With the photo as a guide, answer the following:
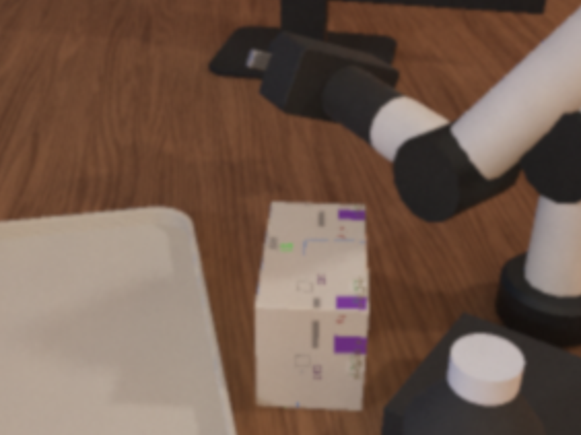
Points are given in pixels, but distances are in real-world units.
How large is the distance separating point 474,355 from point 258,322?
0.16 metres

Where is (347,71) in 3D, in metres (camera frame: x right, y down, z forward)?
(0.044, -0.114, 0.634)

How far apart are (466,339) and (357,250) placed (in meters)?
0.17

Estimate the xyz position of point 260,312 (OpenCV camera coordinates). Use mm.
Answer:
(-17, 55, 466)

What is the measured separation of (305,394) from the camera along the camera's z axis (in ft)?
1.63

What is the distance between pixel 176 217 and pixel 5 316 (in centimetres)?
16.3

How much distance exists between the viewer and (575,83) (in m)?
0.47

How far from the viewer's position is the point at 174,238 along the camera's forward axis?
66.6 centimetres

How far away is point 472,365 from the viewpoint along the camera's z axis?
332mm

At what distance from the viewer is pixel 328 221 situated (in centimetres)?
54.4

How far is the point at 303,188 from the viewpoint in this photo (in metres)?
0.74

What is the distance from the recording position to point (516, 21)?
1.17m

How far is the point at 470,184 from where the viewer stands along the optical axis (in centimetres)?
51.9
